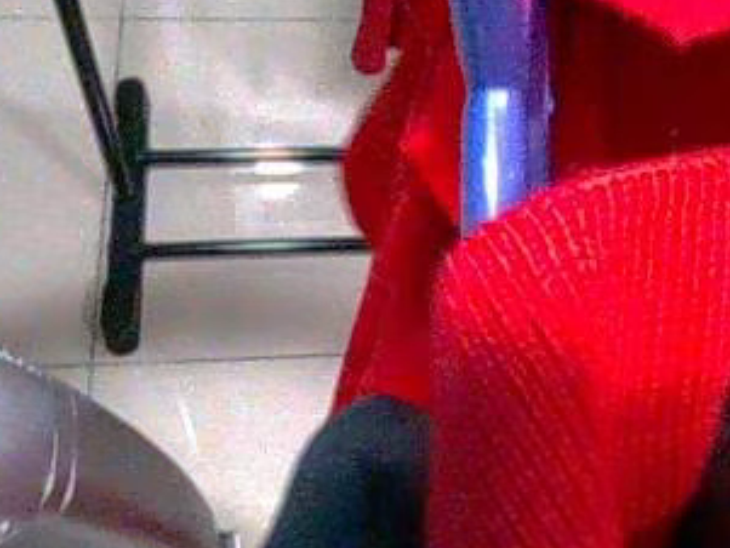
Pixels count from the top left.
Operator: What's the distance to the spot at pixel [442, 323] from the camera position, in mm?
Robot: 61 millimetres
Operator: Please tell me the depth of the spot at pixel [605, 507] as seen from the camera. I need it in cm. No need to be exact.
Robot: 6 centimetres
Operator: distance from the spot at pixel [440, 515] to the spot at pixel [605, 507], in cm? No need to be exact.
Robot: 1 centimetre
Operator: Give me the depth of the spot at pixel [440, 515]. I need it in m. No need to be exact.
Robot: 0.06 metres
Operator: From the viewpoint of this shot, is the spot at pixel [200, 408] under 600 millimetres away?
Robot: no
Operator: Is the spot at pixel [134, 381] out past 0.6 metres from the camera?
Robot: yes
